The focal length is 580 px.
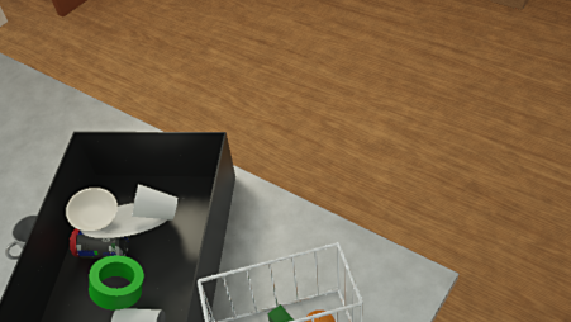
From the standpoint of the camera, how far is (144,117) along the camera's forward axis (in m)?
2.895

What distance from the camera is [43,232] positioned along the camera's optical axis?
1.337m

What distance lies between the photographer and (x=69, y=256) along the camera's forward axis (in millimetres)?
1437

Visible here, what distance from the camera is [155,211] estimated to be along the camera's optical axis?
1328mm

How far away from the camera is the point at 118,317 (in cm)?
120.9

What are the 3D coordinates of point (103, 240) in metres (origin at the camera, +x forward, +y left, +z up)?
(1.373, 0.435, -0.189)

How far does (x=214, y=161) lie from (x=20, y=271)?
539mm

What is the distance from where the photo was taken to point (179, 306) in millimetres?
1320

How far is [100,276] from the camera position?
1.262 m

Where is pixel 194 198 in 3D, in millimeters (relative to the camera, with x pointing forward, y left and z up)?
(1533, 242, -100)

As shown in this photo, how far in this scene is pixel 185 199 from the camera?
5.028 ft
